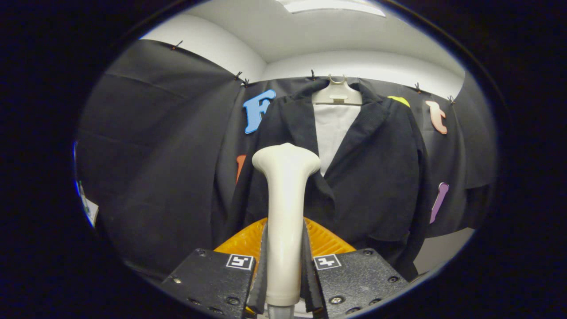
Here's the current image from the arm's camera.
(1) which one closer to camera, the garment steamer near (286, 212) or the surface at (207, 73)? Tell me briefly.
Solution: Going with the garment steamer near (286, 212).
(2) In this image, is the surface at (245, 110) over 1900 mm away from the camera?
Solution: no
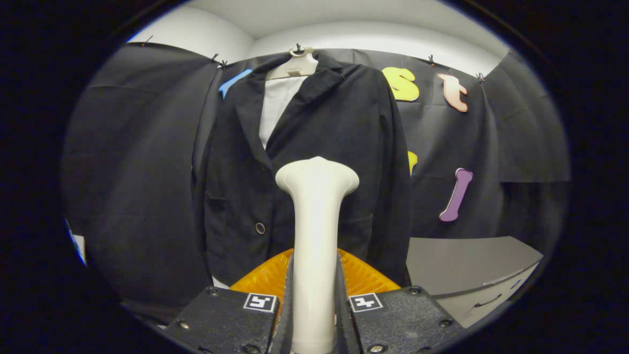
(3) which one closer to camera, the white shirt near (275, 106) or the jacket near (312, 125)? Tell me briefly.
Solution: Going with the jacket.
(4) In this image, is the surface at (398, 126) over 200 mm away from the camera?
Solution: yes
